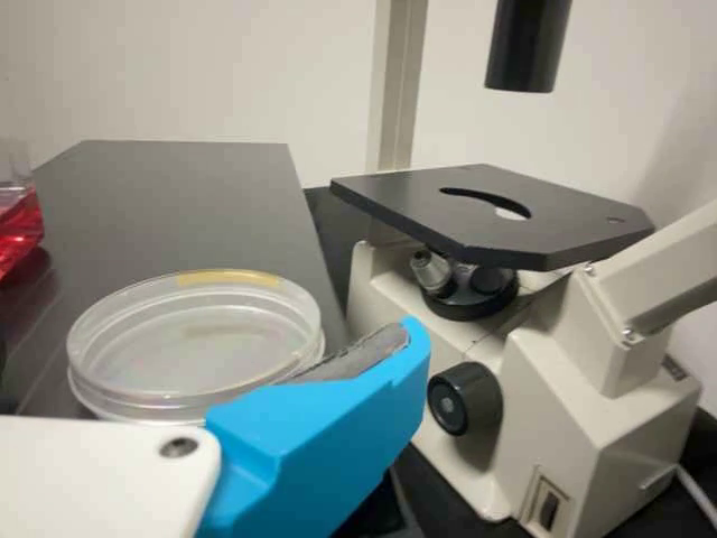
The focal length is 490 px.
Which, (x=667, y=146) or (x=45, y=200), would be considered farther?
(x=667, y=146)

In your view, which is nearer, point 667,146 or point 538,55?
point 538,55

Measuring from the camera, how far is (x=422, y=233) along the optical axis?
304 millimetres

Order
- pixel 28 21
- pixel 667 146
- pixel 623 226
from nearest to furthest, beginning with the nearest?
pixel 623 226 → pixel 667 146 → pixel 28 21

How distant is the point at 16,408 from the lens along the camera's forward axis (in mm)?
174

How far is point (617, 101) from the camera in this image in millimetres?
539

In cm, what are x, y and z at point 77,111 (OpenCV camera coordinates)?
(-55.5, -30.9, 97.4)

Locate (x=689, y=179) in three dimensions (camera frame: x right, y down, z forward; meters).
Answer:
(0.323, -0.086, 0.483)

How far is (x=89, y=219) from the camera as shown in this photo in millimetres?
353

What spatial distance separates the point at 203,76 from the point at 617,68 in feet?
2.416

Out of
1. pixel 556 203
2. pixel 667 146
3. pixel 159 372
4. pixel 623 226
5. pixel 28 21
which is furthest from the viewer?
pixel 28 21

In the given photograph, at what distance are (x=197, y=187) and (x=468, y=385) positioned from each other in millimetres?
291

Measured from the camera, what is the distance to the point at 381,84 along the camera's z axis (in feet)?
1.390

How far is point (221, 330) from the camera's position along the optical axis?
8.57 inches

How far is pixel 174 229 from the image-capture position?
343 millimetres

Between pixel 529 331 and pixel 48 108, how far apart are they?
1041mm

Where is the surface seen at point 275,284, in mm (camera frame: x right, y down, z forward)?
(-40, 8, 230)

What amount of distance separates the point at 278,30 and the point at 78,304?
2.762 ft

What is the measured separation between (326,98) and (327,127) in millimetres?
58

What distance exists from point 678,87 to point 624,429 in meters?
0.376

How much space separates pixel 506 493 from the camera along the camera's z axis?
0.319m

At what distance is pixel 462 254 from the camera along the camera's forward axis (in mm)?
278

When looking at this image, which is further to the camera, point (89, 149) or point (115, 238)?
point (89, 149)
